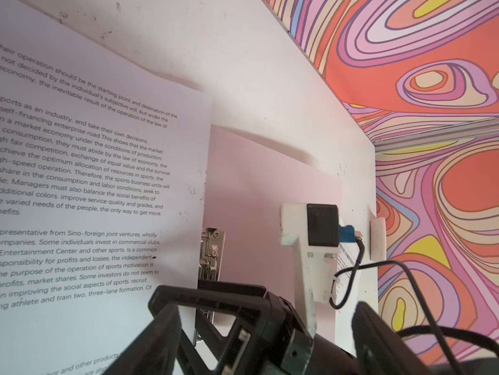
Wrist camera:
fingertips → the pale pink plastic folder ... 22.2 cm
